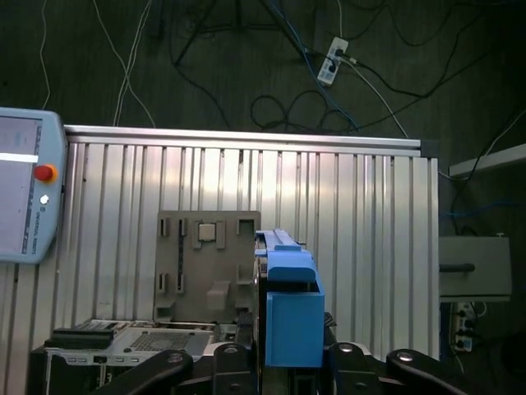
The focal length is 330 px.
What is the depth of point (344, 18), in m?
1.585
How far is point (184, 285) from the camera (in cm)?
64.1
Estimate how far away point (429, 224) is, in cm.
68.0
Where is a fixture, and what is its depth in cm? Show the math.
Position in the image: (207, 263)
Edge pixels: (203, 321), (209, 211)
Size in the image = sqrt((209 - 203)^2 + (321 - 211)^2) = 110 px
Physical size ≈ 21.9 cm
Depth = focal length * physical size / size in the image = 330 * 21.9 / 110 = 65.7 cm
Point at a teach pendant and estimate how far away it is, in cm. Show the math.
Position in the image: (25, 193)
Edge pixels: (33, 110), (33, 263)
Size in the image = 263 - 110 = 153 px
Physical size ≈ 29.8 cm
Depth = focal length * physical size / size in the image = 330 * 29.8 / 153 = 64.3 cm
